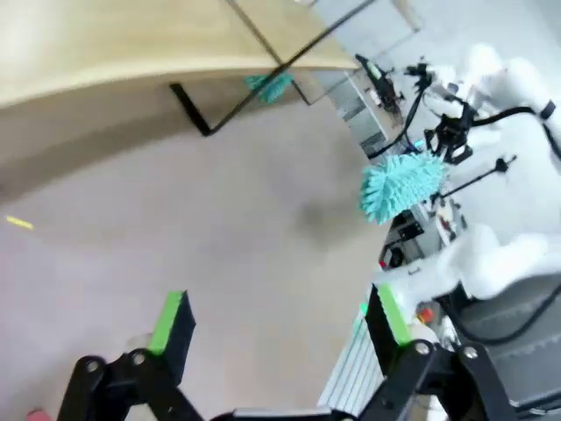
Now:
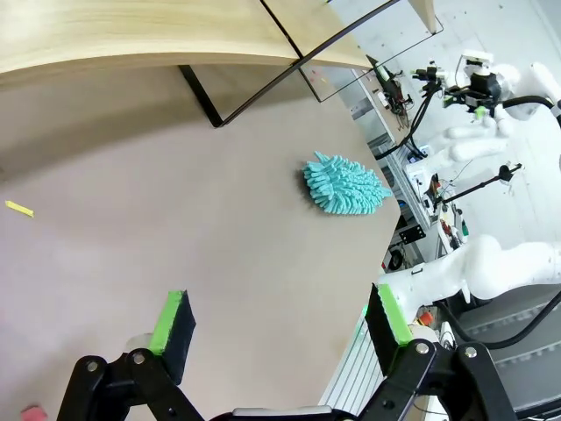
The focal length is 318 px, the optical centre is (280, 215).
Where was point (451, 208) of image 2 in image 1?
[449, 203]
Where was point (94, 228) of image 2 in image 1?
[91, 239]
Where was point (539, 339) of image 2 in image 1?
[542, 331]
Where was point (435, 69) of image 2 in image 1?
[424, 65]
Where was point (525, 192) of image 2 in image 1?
[522, 183]
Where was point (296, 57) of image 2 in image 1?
[276, 66]
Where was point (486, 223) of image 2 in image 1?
[484, 216]
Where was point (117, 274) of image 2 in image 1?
[115, 281]
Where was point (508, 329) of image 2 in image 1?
[511, 323]
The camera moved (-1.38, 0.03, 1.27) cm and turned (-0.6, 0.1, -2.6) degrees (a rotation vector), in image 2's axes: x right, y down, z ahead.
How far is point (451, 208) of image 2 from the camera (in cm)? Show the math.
Same point in image 1: (449, 203)
Lens distortion: too large to triangulate
Depth by eye ≈ 225.5 cm
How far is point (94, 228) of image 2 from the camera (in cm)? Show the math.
Same point in image 1: (91, 239)
Lens distortion: too large to triangulate
Depth by eye ≈ 25.8 cm
